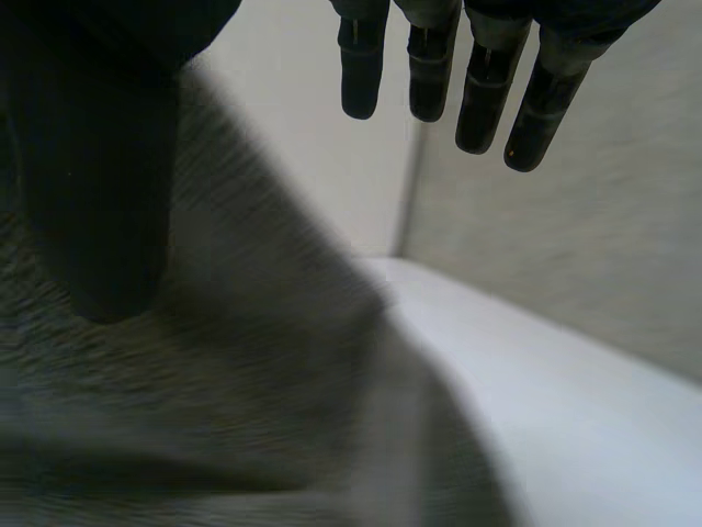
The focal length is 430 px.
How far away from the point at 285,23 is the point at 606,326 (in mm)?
630

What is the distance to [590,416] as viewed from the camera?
1.275 ft

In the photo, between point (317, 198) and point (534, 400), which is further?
point (317, 198)

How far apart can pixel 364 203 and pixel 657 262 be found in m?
0.492

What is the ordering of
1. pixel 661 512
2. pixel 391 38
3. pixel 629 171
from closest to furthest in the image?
pixel 661 512, pixel 629 171, pixel 391 38

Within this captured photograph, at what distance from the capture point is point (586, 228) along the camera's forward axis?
57.8 cm

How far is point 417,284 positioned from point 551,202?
243 mm

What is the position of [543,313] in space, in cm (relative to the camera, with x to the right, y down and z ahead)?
(28.6, 7.8, 62.8)

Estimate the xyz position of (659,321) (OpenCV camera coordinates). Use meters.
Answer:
(0.369, 0.072, 0.505)

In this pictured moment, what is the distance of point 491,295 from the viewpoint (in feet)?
2.295

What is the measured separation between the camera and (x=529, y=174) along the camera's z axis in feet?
2.133

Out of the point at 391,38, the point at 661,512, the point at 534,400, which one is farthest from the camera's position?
the point at 391,38

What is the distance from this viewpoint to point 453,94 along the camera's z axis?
2.542ft

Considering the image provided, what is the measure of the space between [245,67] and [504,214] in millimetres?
460

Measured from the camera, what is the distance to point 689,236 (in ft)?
1.584

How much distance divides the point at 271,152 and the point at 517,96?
39.9 centimetres

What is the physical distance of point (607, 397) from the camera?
1.418 feet

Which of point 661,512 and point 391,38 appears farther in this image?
point 391,38

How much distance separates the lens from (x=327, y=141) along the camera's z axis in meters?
0.766

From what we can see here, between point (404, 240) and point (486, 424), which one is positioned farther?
point (404, 240)

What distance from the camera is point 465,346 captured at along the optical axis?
507 millimetres

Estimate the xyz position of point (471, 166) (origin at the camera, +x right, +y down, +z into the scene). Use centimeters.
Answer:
(21.3, -16.1, 74.2)

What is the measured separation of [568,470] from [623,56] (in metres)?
0.509
